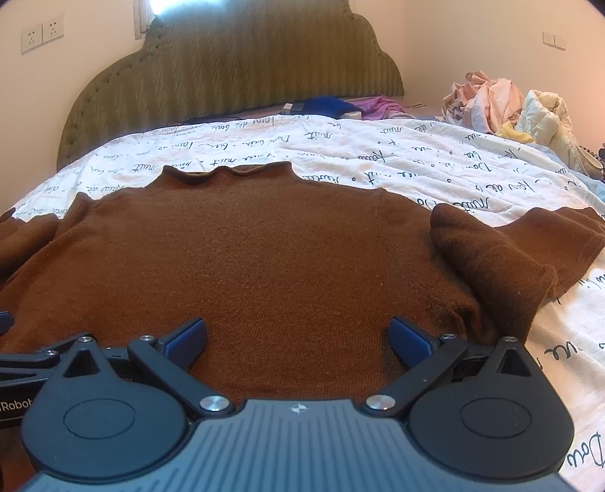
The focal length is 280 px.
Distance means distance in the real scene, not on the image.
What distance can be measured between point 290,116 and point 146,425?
0.499m

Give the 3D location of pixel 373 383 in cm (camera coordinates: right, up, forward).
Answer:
(3.3, -5.8, 11.4)

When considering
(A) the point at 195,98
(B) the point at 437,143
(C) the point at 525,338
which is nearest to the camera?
(C) the point at 525,338

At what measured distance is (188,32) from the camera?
2.440ft

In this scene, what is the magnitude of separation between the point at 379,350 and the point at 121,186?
380mm

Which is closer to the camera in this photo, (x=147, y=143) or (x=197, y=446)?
(x=197, y=446)

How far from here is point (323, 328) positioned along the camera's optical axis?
0.144 m

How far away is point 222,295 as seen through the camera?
167 millimetres

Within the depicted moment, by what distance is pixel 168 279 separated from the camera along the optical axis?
17.9 cm

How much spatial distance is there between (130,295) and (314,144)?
0.324 meters

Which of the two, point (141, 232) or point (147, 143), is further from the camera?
point (147, 143)

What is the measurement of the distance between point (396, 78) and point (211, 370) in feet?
7.155

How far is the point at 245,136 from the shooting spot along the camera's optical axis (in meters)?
0.441

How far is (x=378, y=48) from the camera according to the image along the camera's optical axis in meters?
1.428

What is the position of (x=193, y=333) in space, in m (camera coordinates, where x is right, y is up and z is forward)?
(-0.048, -0.037, 0.119)

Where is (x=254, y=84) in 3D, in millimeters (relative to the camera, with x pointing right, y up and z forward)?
(-190, 720, 1041)

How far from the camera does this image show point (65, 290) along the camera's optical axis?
0.164 meters

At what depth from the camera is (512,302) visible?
0.368 ft

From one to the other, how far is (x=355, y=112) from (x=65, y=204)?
86.6cm

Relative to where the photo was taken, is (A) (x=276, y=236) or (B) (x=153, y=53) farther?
(B) (x=153, y=53)

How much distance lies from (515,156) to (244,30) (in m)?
1.088

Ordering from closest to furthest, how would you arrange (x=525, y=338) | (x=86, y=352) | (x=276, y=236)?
(x=86, y=352)
(x=525, y=338)
(x=276, y=236)

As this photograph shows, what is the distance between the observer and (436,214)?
0.617 ft
